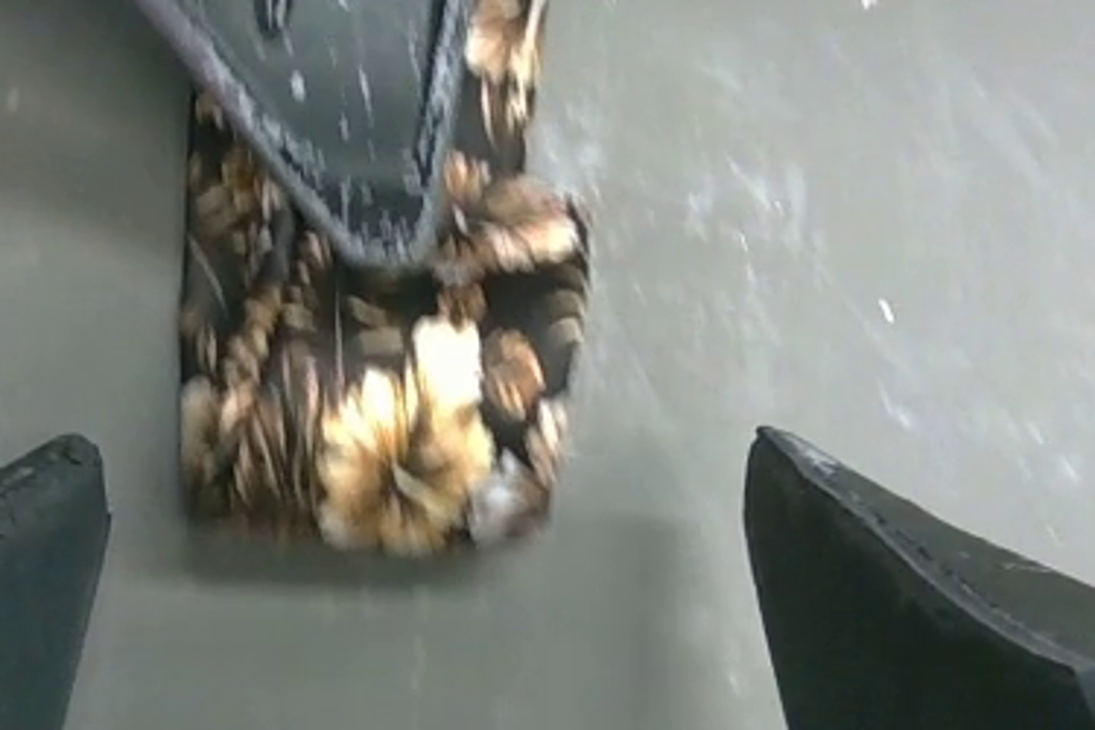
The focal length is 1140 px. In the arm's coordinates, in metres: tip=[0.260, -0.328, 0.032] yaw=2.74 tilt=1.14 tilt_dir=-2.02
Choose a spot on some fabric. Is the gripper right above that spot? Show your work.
Fabric: pixel (369, 410)
Spot straight below the gripper: (419, 463)
Error right in the image ≈ -0.006 m
Error up in the image ≈ 0.006 m
Image right, in the arm's axes = (cos(yaw), sin(yaw)) = (cos(2.74), sin(2.74)) = (-0.920, 0.391)
Image up, in the arm's axes = (-sin(yaw), cos(yaw)) = (-0.391, -0.920)
Move = error right × image right + error up × image up = -0.006 × (-0.920, 0.391) + 0.006 × (-0.391, -0.920) = (0.003, -0.008) m
Goal = tip + move = (0.260, -0.328) + (0.003, -0.008) = (0.263, -0.336) m
Distance to move = √(0.003² + (-0.008)²) = 0.009 m
Lined up (within 0.02 m)? 0.009 < 0.02, so yes
